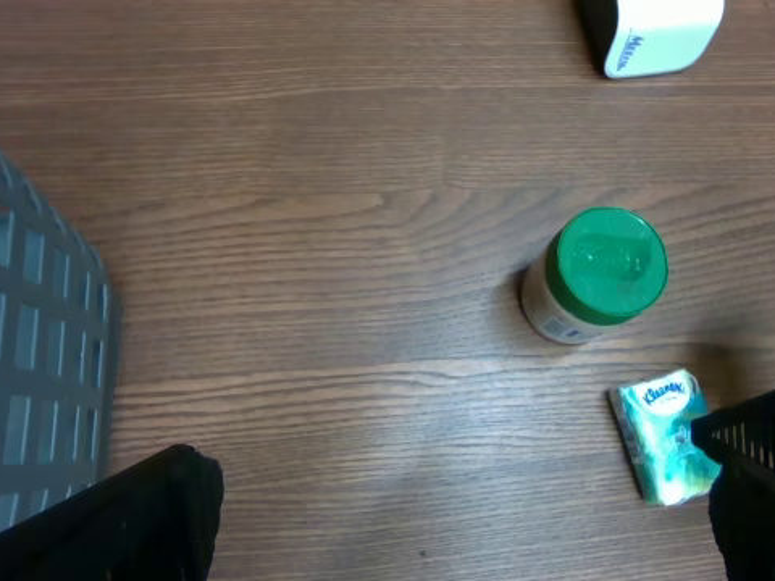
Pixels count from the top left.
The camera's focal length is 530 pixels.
* **range to the teal tissue pack near 657,404 (mm):** 328
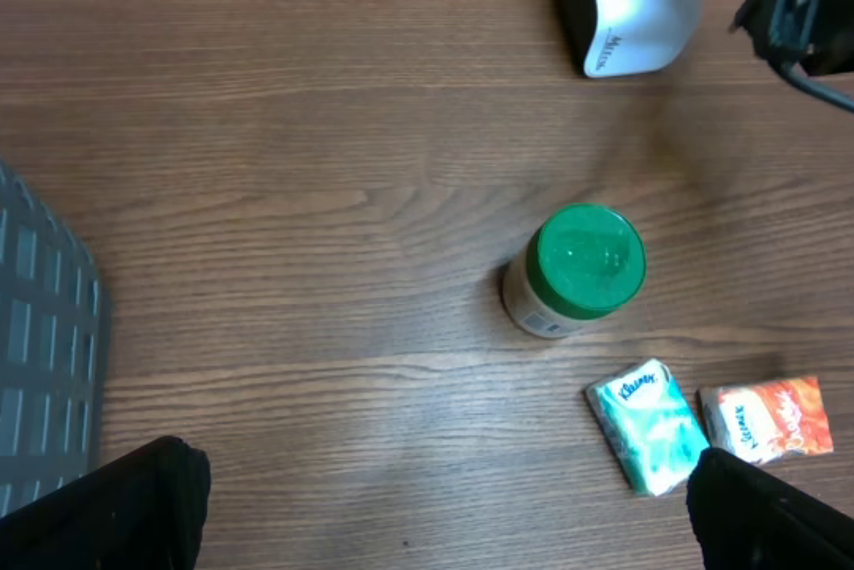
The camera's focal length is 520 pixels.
* **range to the teal packet near 646,418 (mm):** 326
